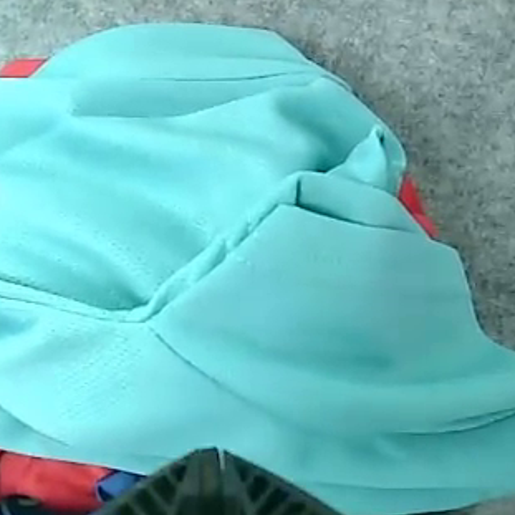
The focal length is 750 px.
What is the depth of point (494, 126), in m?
0.27
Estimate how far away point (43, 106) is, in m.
0.20
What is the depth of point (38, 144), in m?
0.20
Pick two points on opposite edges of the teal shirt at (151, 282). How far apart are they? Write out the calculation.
Actual size: about 13.8 cm
Edge pixels: (115, 468), (202, 26)
Size in the image = sqrt((202 - 115)^2 + (468 - 26)^2) = 450 px
